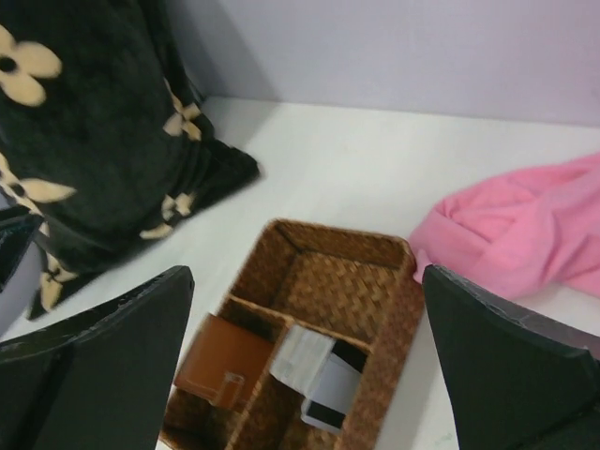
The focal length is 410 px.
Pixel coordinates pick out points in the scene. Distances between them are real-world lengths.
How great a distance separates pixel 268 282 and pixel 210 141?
1.171 feet

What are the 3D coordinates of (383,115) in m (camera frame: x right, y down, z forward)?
(0.132, -0.172, 0.634)

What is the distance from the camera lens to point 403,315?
38.8cm

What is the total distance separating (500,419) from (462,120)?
0.537m

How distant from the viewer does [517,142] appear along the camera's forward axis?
0.497 meters

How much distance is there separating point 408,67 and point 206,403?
0.490 meters

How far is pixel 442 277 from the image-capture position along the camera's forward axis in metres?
0.128

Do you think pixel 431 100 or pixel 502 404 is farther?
pixel 431 100

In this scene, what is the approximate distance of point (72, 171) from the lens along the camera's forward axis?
611 mm

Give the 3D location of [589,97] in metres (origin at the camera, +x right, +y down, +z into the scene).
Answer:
(0.318, -0.141, 0.434)

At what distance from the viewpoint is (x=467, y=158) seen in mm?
517

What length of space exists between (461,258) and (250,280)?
0.237 m

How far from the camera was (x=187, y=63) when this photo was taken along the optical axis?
85.2 centimetres

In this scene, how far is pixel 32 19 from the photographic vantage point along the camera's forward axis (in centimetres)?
51.4

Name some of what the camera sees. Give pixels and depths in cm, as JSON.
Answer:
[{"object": "brown leather card holder", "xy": [220, 367], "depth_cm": 41.9}, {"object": "grey-silver credit cards", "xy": [315, 369], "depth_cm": 35.7}]

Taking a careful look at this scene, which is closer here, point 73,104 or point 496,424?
point 496,424

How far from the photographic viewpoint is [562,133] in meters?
0.476

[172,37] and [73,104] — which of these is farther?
[172,37]
